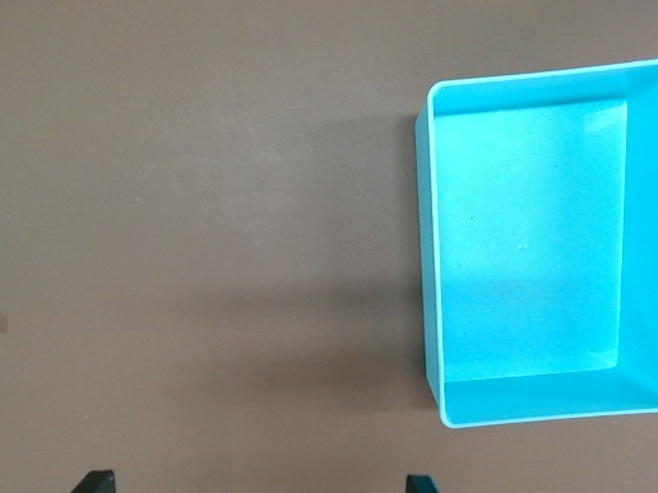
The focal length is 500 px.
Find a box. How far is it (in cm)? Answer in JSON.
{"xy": [559, 177], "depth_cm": 52.9}
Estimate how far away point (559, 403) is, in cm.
50.2
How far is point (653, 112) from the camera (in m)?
0.48
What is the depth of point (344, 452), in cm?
59.3
